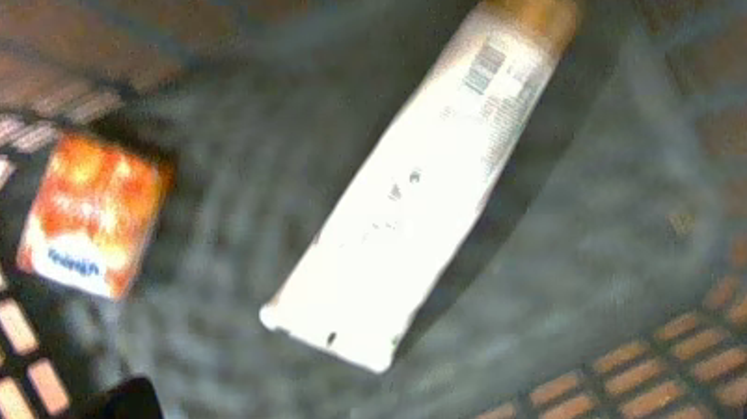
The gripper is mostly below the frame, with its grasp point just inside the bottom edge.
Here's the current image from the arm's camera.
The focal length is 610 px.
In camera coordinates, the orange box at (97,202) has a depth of 301 millimetres.
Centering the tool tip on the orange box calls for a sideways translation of 180 millimetres left.
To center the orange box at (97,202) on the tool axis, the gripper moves 180 millimetres left and 65 millimetres down.
